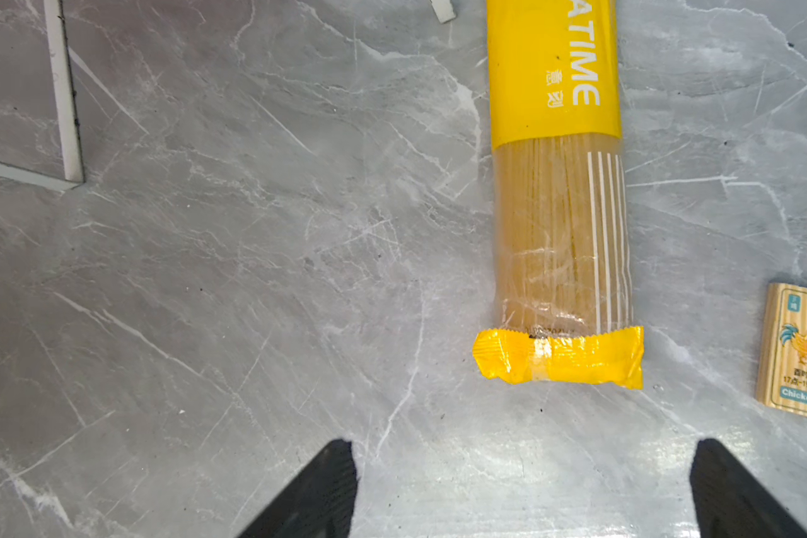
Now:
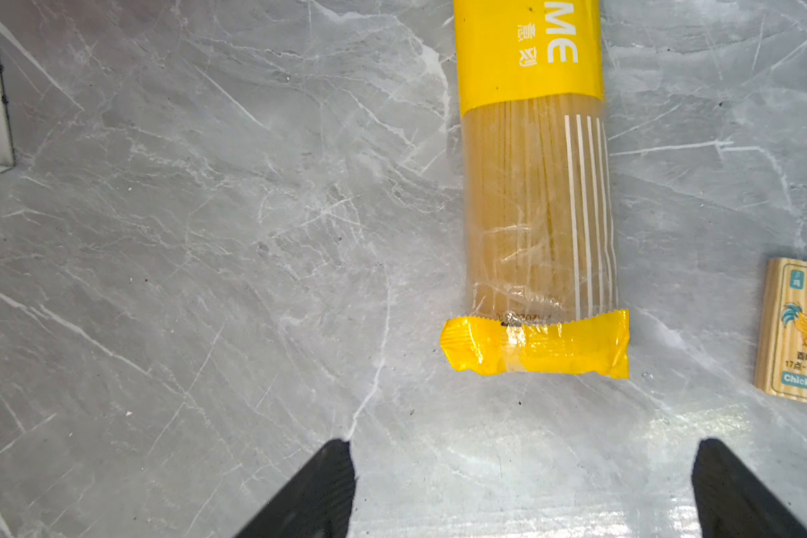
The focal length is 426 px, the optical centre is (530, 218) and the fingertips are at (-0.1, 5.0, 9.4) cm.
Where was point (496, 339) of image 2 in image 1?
[524, 350]
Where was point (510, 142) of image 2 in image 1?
[538, 174]
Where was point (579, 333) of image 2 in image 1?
[599, 347]
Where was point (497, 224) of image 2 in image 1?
[526, 247]
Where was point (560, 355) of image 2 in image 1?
[582, 366]
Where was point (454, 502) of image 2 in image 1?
[480, 501]
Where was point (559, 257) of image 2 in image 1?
[581, 278]
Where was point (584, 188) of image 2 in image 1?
[604, 217]
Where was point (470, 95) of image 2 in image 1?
[502, 131]
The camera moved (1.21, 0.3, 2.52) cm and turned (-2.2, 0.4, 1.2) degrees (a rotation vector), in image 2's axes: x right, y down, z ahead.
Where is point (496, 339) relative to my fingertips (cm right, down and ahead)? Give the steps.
In image 1: (524, 350)
Lens distortion: small
Without the rotation = (524, 350) rotated by (2.2, -0.4, -1.2) degrees = (524, 332)
Disparity in x = 524 - 496 = 28 px
Pixels from centre = 524 - 530 = -6 px
Depth = (focal length · move right - pixels from centre · move ahead) / disparity = (426 · 1.21 - (-6) · 2.52) / 28 = (515.46 - (-15.12)) / 28 = 530.58 / 28 = 18.9 cm
Right of the camera ≈ -1.5 cm
Down from the camera ≈ 5.0 cm
From the fingertips = (right, down, depth) - fingertips = (-1.5, 5.0, 18.9) - (-0.1, 5.0, 9.4) = (-1.4, 0.0, 9.5) cm
Between the fingers? no
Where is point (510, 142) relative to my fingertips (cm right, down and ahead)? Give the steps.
In image 1: (538, 174)
Lens distortion: small
Without the rotation = (538, 174) rotated by (2.2, -0.4, -1.2) degrees = (534, 157)
Disparity in x = 534 - 510 = 24 px
Pixels from centre = 534 - 530 = 4 px
Depth = (focal length · move right - pixels from centre · move ahead) / disparity = (426 · 1.21 - 4 · 2.52) / 24 = (515.46 - 10.08) / 24 = 505.38 / 24 = 21.1 cm
Right of the camera ≈ -1.0 cm
Down from the camera ≈ -3.5 cm
From the fingertips = (right, down, depth) - fingertips = (-1.0, -3.5, 21.1) - (-0.1, 5.0, 9.4) = (-0.9, -8.5, 11.7) cm
Between the fingers? no
